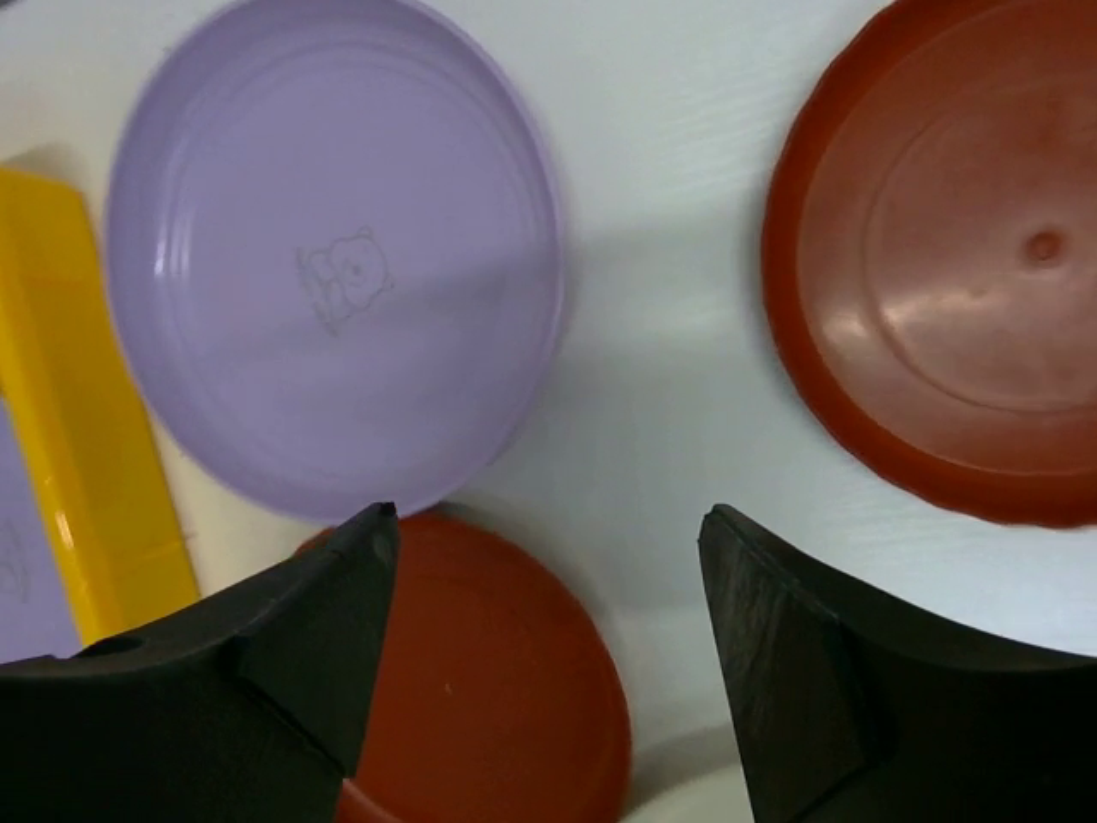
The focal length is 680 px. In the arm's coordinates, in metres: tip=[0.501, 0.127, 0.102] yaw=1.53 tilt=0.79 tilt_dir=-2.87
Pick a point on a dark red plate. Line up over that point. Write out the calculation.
Dark red plate: at (960, 276)
Going straight down, the gripper lands at: (637, 445)
Offset right in the picture ≈ 0.106 m
Offset up in the picture ≈ 0.059 m
Picture right, in the arm's axes = (cos(yaw), sin(yaw)) = (cos(1.53), sin(1.53)) = (0.041, 0.999)
Picture up, in the arm's axes = (-sin(yaw), cos(yaw)) = (-0.999, 0.041)
Move = offset right * picture right + offset up * picture up = 0.106 * (0.041, 0.999) + 0.059 * (-0.999, 0.041) = (-0.055, 0.108) m
New position = tip + move = (0.501, 0.127) + (-0.055, 0.108) = (0.446, 0.235) m
Distance to move = sqrt((-0.055)^2 + 0.108^2) = 0.121 m
Lined up before the move (within 0.02 m)? 0.121 >= 0.02, so no
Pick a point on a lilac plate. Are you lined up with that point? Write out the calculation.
Lilac plate: at (335, 258)
Going straight down, the gripper lands at: (637, 445)
Offset right in the picture ≈ -0.124 m
Offset up in the picture ≈ 0.074 m
Picture right, in the arm's axes = (cos(yaw), sin(yaw)) = (cos(1.53), sin(1.53)) = (0.041, 0.999)
Picture up, in the arm's axes = (-sin(yaw), cos(yaw)) = (-0.999, 0.041)
Move = offset right * picture right + offset up * picture up = -0.124 * (0.041, 0.999) + 0.074 * (-0.999, 0.041) = (-0.079, -0.121) m
New position = tip + move = (0.501, 0.127) + (-0.079, -0.121) = (0.422, 0.006) m
Distance to move = sqrt((-0.079)^2 + (-0.121)^2) = 0.145 m
Lined up (within 0.02 m)? 0.145 >= 0.02, so no
